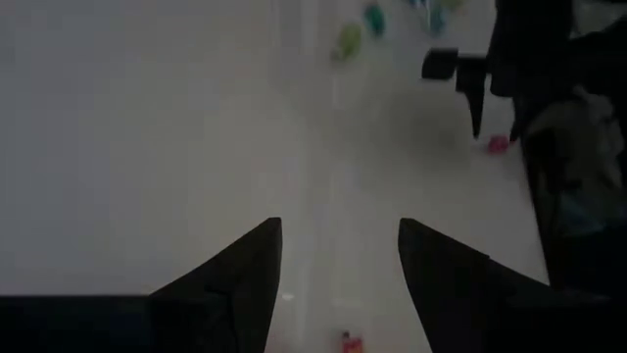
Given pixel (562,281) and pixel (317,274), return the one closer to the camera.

pixel (317,274)

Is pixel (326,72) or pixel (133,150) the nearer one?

pixel (133,150)

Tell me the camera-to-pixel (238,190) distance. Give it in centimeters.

approx. 29.5 cm

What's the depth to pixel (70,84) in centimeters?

approx. 28.1 cm

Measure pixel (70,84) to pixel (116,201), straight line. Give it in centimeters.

approx. 11.8 cm

